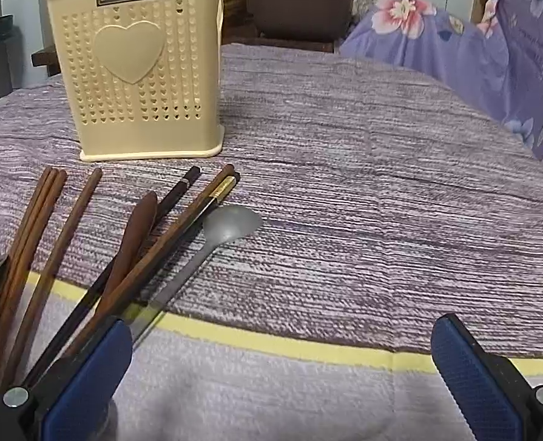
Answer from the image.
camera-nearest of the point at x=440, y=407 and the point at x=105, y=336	the point at x=105, y=336
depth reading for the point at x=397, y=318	18.3 cm
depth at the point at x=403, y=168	30.0 cm
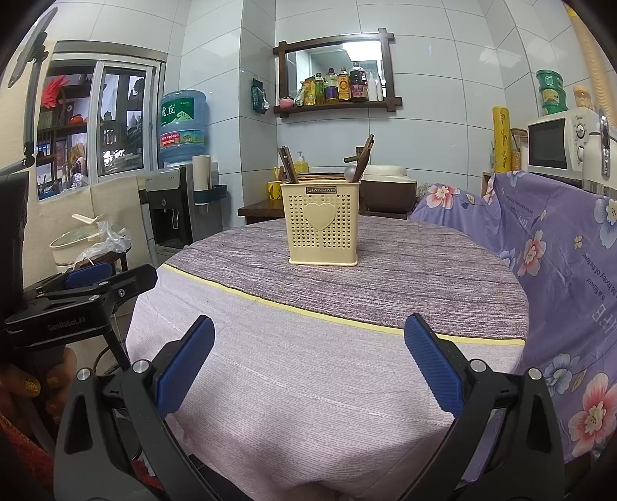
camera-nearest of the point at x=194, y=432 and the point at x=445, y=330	the point at x=194, y=432
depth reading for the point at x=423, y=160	117.9 cm
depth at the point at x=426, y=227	64.9 cm
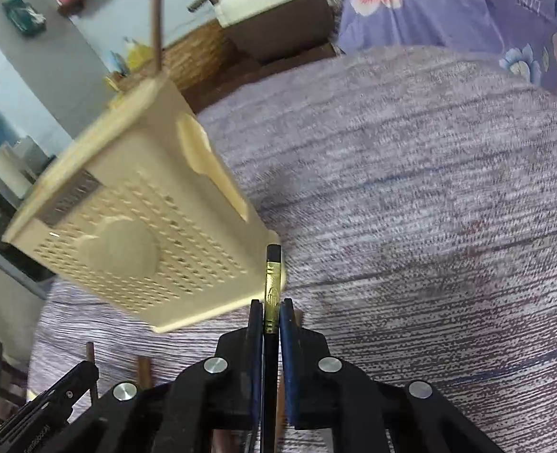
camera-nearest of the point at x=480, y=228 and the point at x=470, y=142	the point at x=480, y=228
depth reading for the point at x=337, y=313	17.9 cm
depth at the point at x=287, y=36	51.1 cm
